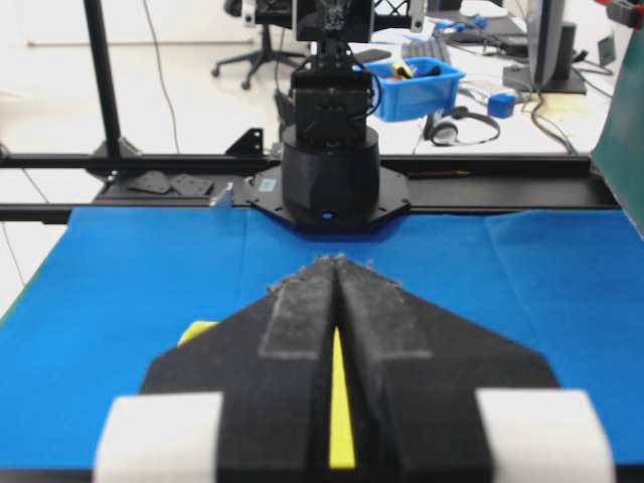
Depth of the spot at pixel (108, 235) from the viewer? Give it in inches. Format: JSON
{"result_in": 25.9}
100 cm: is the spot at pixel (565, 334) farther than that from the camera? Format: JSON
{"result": false}
